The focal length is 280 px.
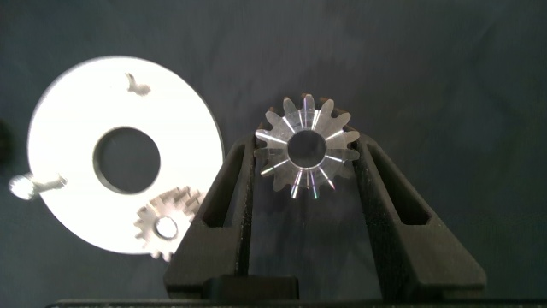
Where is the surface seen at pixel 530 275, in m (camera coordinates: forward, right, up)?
(0.201, 0.184, -0.088)

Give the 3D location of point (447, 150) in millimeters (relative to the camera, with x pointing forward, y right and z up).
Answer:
(192, 118, 3)

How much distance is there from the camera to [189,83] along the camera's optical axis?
0.629 feet

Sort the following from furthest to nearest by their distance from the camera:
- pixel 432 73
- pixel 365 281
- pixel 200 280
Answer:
pixel 365 281, pixel 432 73, pixel 200 280

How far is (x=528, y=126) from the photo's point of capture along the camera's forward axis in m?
0.188

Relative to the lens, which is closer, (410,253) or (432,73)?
(410,253)

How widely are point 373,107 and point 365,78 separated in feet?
0.067

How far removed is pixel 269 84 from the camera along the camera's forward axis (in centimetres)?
19.0

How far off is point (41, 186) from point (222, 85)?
13.5cm

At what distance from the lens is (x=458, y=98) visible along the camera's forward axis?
0.187 meters

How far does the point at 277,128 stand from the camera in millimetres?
110

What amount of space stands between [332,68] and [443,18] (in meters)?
0.079

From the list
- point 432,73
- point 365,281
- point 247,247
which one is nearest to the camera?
point 247,247

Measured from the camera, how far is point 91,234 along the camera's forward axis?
0.668ft

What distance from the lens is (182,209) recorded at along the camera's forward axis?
171 mm

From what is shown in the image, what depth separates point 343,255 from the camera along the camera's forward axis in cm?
20.4

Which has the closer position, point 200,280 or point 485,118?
point 200,280

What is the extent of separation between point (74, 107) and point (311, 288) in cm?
21.4

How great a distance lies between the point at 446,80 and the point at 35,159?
291mm

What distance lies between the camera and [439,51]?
0.184m

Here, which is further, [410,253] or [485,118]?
[485,118]

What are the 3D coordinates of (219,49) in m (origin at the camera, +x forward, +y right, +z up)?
(0.188, -0.040, 0.072)

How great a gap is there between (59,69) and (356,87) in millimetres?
208
